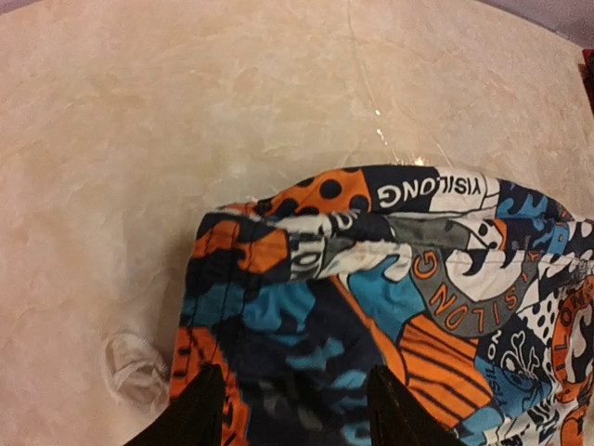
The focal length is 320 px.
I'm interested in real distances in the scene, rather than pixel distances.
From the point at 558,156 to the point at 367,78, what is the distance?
256mm

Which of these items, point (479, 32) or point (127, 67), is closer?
point (127, 67)

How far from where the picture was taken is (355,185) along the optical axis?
17.2 cm

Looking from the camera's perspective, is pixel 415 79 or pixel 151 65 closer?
pixel 151 65

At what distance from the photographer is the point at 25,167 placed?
156 mm

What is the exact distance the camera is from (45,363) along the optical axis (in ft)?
0.483

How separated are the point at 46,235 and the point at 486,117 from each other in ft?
1.177

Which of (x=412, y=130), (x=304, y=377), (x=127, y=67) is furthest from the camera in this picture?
(x=412, y=130)

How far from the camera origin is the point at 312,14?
212 millimetres

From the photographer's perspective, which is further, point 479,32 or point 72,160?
point 479,32

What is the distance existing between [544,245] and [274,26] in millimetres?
290

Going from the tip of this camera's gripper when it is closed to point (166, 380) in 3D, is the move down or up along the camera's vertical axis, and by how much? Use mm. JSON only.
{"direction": "down", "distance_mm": 47}

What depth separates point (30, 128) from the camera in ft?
0.519

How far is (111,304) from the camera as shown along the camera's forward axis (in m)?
0.164

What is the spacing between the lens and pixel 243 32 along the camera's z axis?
198mm

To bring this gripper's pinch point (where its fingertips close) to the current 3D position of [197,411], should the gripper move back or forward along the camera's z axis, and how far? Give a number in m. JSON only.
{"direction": "back", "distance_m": 0.027}

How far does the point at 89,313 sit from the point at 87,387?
5.2 centimetres

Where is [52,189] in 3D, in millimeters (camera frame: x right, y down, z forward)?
(-155, -19, 160)

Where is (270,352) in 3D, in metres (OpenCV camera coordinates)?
(-0.012, 0.067, 0.149)

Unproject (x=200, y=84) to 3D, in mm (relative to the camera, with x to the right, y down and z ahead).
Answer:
(-62, -88, 188)

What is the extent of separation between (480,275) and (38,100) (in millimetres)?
345

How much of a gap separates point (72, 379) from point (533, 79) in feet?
1.697

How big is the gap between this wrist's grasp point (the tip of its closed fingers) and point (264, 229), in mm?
74

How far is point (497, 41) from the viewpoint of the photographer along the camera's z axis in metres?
0.265

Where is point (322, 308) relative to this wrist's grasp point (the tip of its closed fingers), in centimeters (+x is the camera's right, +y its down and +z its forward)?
(1.4, -0.5, 6.8)

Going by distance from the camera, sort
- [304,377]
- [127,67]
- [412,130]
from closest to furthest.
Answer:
[304,377] → [127,67] → [412,130]

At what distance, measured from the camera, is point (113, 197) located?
0.558 ft
